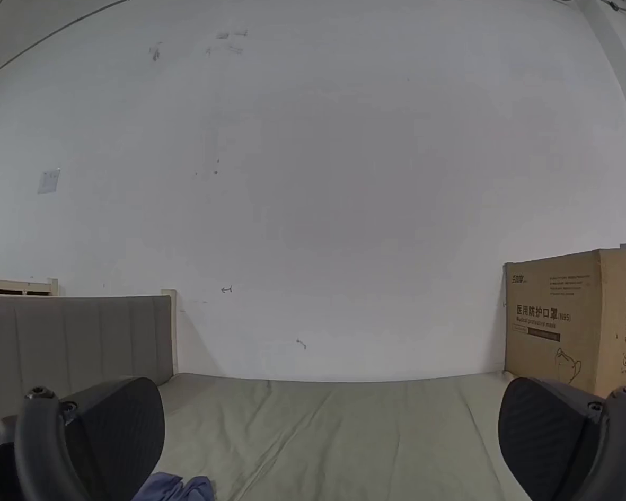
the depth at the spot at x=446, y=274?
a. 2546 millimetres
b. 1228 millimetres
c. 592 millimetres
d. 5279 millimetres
b.
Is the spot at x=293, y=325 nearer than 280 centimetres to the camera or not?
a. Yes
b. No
a.
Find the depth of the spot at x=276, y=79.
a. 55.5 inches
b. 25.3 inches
a.
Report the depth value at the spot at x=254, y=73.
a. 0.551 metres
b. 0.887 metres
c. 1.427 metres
c.
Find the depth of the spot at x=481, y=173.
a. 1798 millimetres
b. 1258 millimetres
b.
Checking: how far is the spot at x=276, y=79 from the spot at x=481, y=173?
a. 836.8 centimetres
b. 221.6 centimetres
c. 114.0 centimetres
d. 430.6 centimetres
c.
